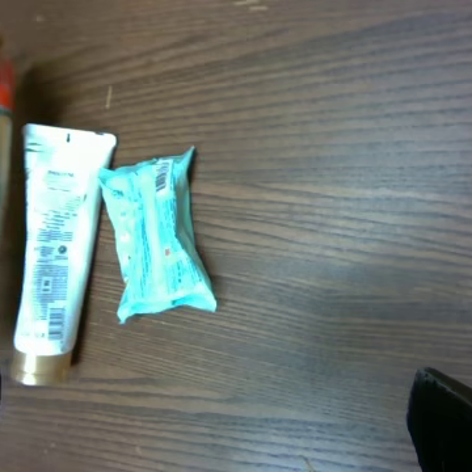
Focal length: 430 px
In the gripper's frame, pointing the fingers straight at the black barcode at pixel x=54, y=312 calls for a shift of 5 in left and 5 in down.
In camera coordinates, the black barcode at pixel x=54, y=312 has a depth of 13 in.
